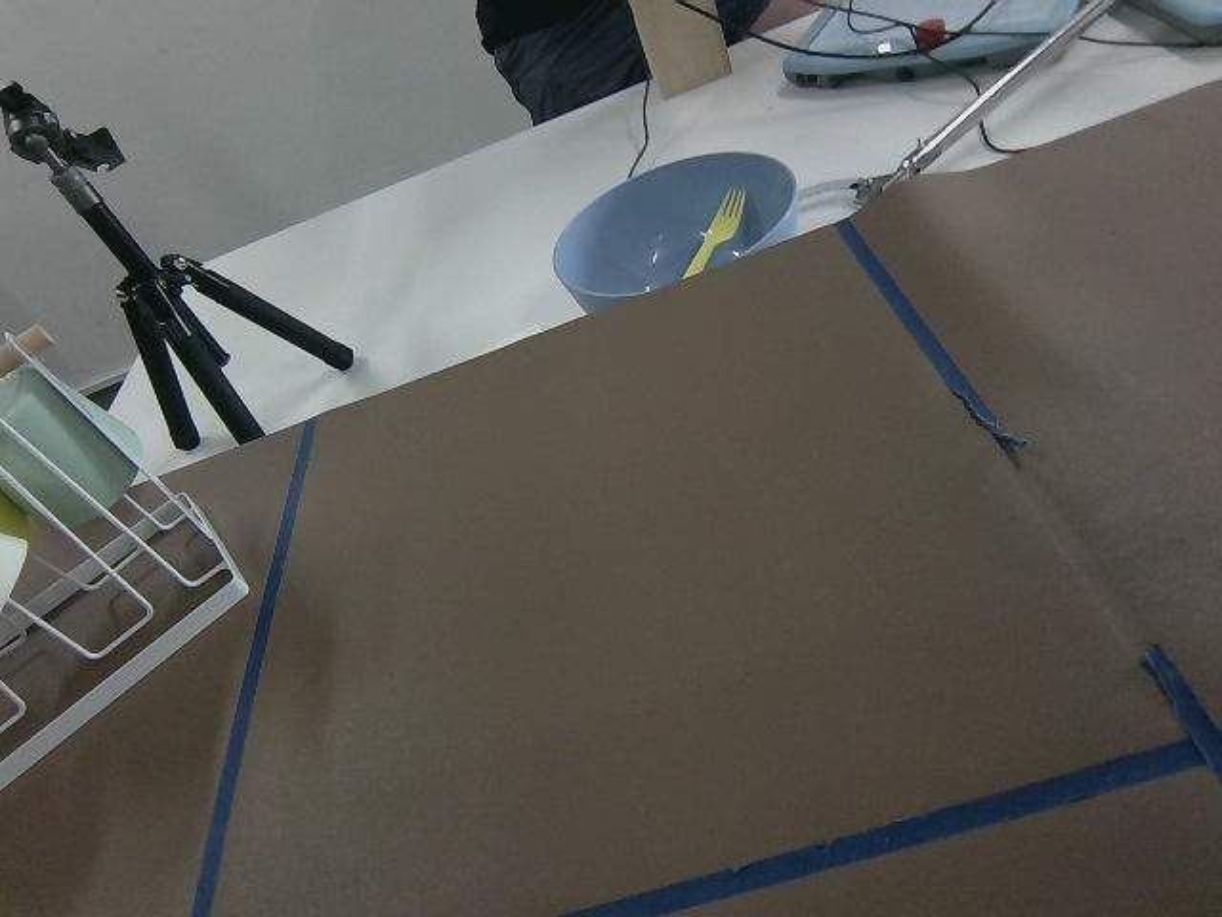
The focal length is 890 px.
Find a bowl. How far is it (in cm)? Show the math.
Location: (631, 247)
Endpoints: (553, 267), (793, 177)
Span in the image = √((793 − 553)² + (267 − 177)²) = 256 px
Physical span ≈ 19.3 cm
Depth = focal length × physical span ÷ span in the image = 890 × 19.3 ÷ 256 = 67.1 cm
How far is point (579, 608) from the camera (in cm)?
43.1
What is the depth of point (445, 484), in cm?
53.6
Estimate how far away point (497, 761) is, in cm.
38.7
